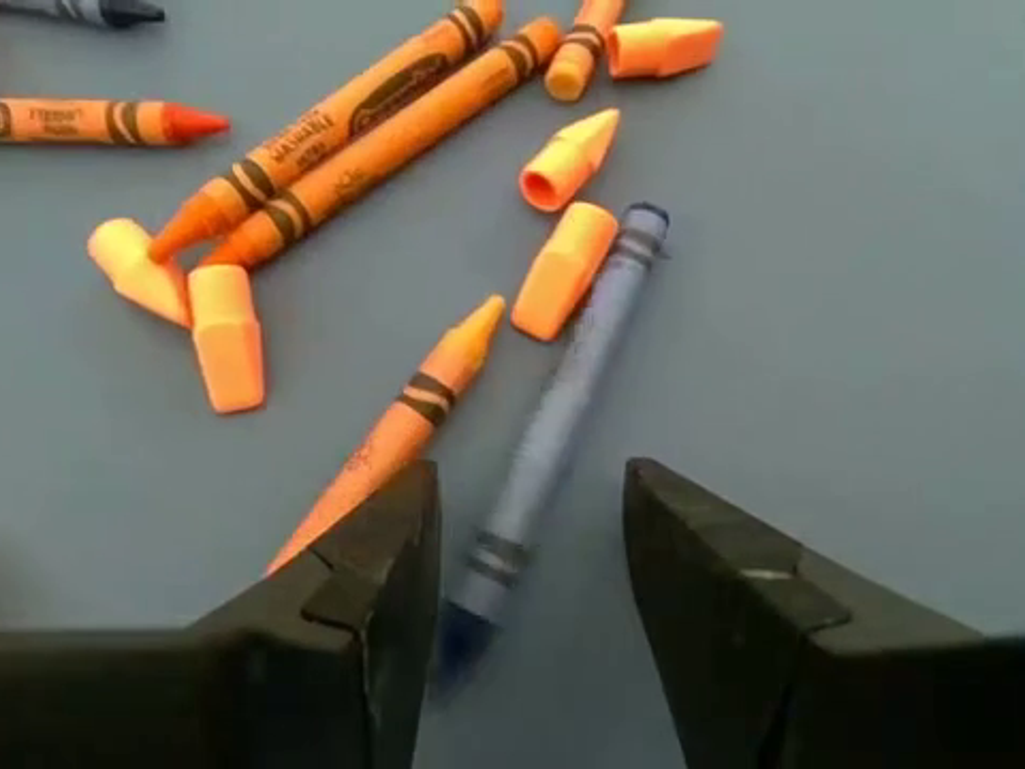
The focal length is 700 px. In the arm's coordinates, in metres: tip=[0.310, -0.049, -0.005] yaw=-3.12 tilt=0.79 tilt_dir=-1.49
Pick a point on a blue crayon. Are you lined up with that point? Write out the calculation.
Blue crayon: pixel (562, 417)
Where the gripper would land if lowered straight down: (535, 505)
Gap right in the picture ≈ 0.005 m
Gap up in the picture ≈ 0.014 m
Picture right, in the arm's axes = (cos(yaw), sin(yaw)) = (cos(-3.12), sin(-3.12)) = (-1.000, -0.022)
Picture up, in the arm's axes = (-sin(yaw), cos(yaw)) = (0.022, -1.000)
Move = gap right × picture right + gap up × picture up = 0.005 × (-1.000, -0.022) + 0.014 × (0.022, -1.000) = (-0.005, -0.014) m
Target = tip + move = (0.310, -0.049) + (-0.005, -0.014) = (0.305, -0.063) m
Length of the move = √((-0.005)² + (-0.014)²) = 0.015 m
Lined up (within 0.02 m)? 0.015 < 0.02, so yes
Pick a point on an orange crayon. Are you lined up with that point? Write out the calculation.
Orange crayon: pixel (411, 417)
Where the gripper would land if lowered straight down: (535, 505)
Gap right in the picture ≈ -0.020 m
Gap up in the picture ≈ 0.012 m
Picture right, in the arm's axes = (cos(yaw), sin(yaw)) = (cos(-3.12), sin(-3.12)) = (-1.000, -0.022)
Picture up, in the arm's axes = (-sin(yaw), cos(yaw)) = (0.022, -1.000)
Move = gap right × picture right + gap up × picture up = -0.020 × (-1.000, -0.022) + 0.012 × (0.022, -1.000) = (0.020, -0.012) m
Target = tip + move = (0.310, -0.049) + (0.020, -0.012) = (0.330, -0.061) m
Length of the move = √(0.020² + (-0.012)²) = 0.023 m
Lined up (within 0.02 m)? 0.023 ≥ 0.02, so no
